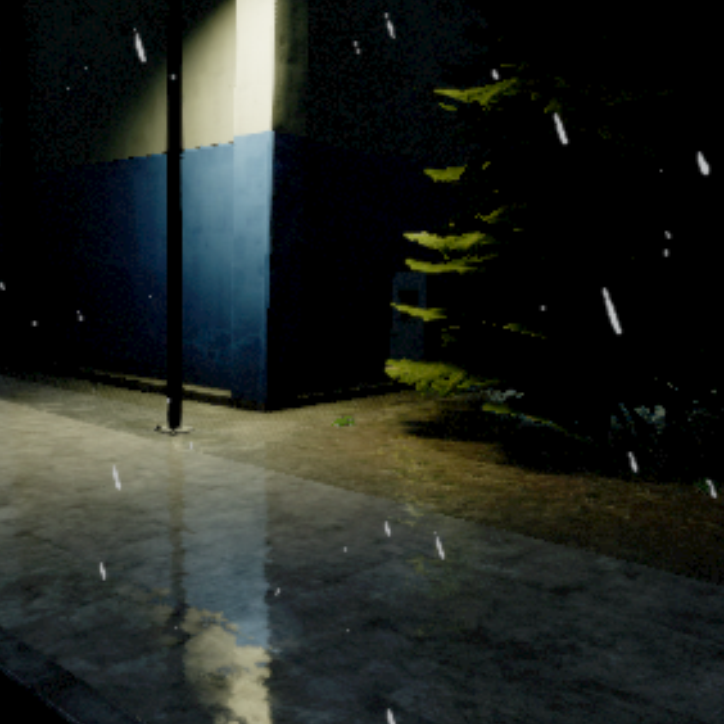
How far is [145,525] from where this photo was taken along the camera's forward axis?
807cm

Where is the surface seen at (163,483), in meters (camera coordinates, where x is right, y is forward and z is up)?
(-2.46, 9.68, -1.50)

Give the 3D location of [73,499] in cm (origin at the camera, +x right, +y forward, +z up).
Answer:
(-329, 879, -156)

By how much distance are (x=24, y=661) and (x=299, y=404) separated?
11.7 m

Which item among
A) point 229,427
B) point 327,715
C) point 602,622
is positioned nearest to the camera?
point 327,715

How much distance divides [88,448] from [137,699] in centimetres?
719

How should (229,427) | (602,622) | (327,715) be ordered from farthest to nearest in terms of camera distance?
(229,427) → (602,622) → (327,715)

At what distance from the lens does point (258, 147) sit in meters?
15.5

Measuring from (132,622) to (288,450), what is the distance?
687 cm

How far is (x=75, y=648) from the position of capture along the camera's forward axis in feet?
17.4

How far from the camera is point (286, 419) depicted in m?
15.3

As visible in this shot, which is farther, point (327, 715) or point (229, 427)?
point (229, 427)

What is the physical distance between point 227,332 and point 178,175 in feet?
14.6

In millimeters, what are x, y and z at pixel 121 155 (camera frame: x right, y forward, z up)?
(-5672, 18766, 4796)

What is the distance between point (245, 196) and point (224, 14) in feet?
12.5

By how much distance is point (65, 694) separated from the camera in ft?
15.2

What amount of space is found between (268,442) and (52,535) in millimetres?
5770

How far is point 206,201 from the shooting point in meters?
17.1

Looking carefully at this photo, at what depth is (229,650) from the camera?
550 cm

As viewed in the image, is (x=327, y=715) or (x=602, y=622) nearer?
(x=327, y=715)

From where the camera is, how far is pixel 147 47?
17947 millimetres

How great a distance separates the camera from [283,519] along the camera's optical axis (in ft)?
28.1
